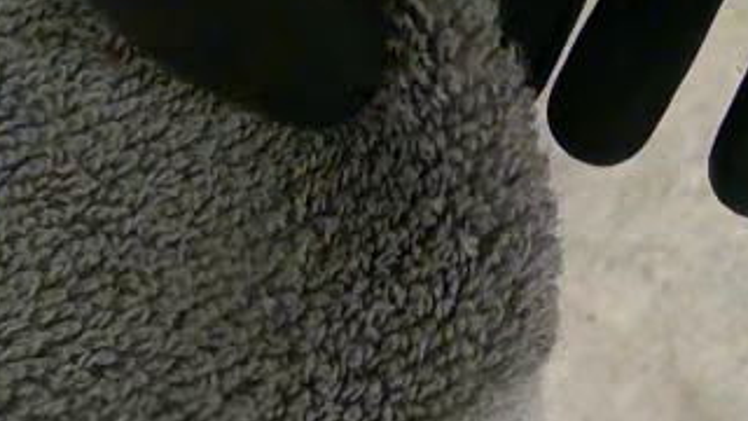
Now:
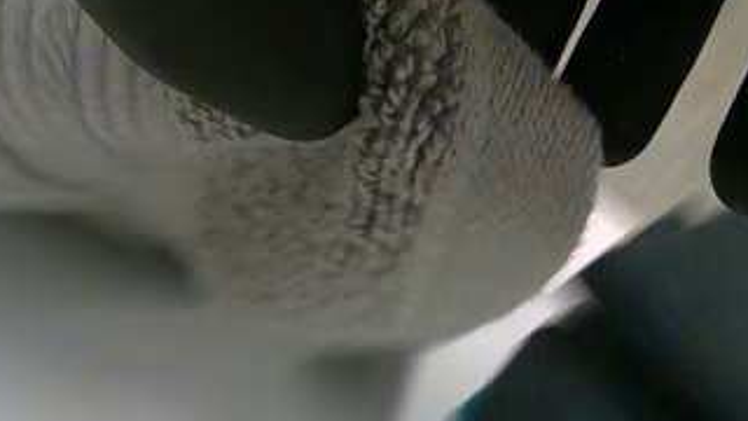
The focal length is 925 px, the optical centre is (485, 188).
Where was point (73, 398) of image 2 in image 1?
out of view
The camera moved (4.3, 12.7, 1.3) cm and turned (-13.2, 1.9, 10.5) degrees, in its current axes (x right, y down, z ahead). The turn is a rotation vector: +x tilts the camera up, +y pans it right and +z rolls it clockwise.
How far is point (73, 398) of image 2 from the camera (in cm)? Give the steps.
Match in image 1: out of view, so can't triangulate
Depth ≈ 29.7 cm
